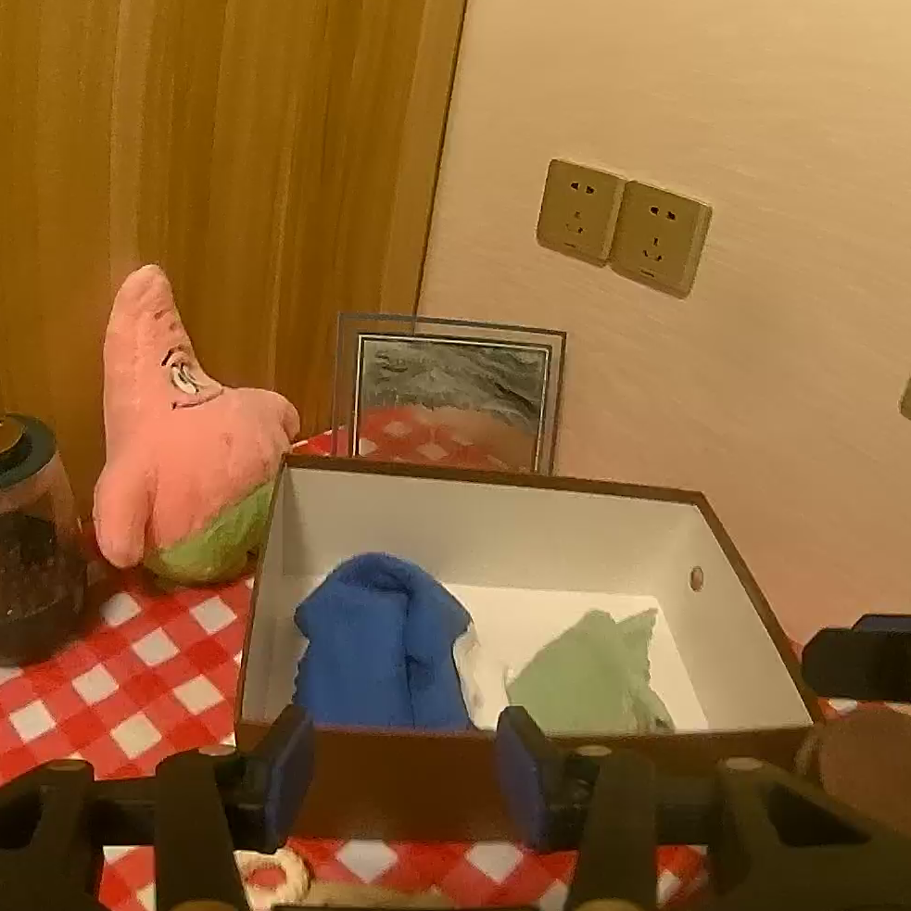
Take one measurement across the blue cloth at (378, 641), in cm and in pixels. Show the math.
True size ≈ 9.9 cm
Edges: (309, 641), (454, 641)
Size in the image = 454 − 309 = 145 px
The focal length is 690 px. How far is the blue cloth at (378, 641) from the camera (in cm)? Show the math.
Distance = focal length × true size ÷ size in the image = 690 × 9.9 ÷ 145 = 47.1 cm
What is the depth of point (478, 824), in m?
0.378
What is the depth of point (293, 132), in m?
0.522
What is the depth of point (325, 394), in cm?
74.0
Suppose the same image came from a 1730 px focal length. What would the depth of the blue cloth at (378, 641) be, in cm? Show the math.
Distance = focal length × true size ÷ size in the image = 1730 × 9.9 ÷ 145 = 118.1 cm
